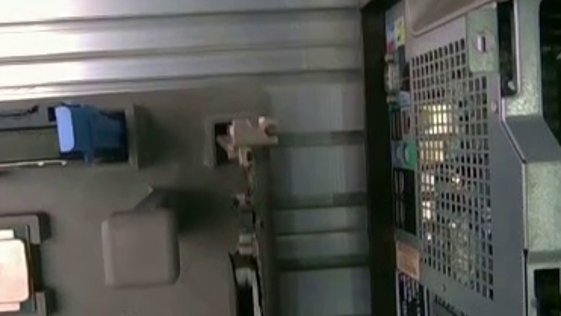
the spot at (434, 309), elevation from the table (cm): 2.4
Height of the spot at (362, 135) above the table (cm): 0.0
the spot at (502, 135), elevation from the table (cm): 15.4
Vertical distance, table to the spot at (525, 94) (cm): 15.4
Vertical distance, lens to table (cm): 38.0
